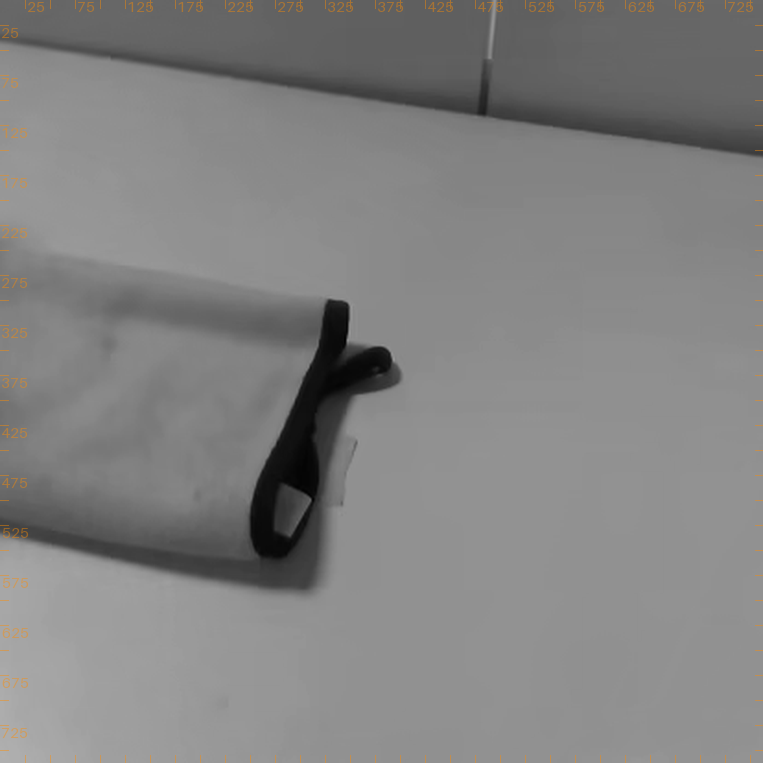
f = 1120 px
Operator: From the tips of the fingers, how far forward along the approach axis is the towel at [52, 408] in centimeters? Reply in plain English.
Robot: In the pointing direction, the distance still to close between the jaws and the towel at [52, 408] is 37.9 cm.
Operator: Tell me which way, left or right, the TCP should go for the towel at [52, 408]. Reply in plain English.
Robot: The towel at [52, 408] is positioned to the gripper's left.
